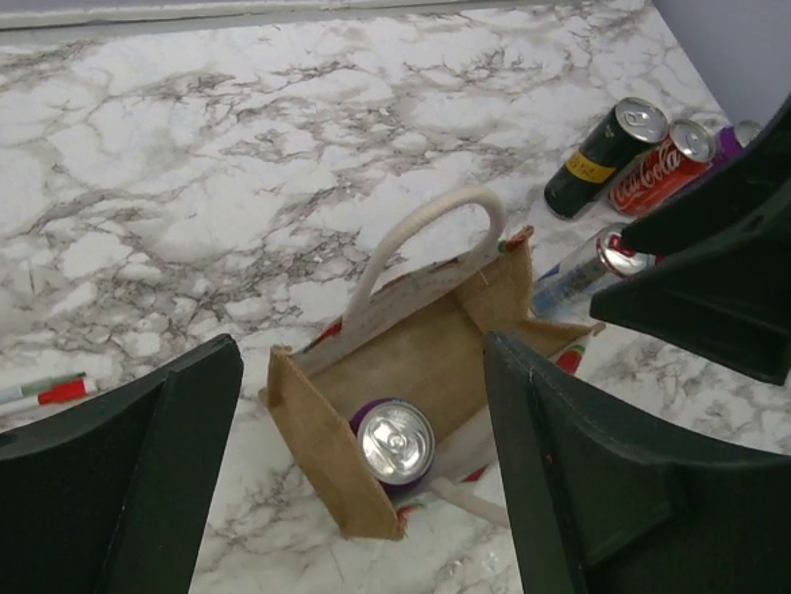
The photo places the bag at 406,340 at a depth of 50.5 cm.
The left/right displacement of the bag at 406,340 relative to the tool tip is 2.8 cm to the right.
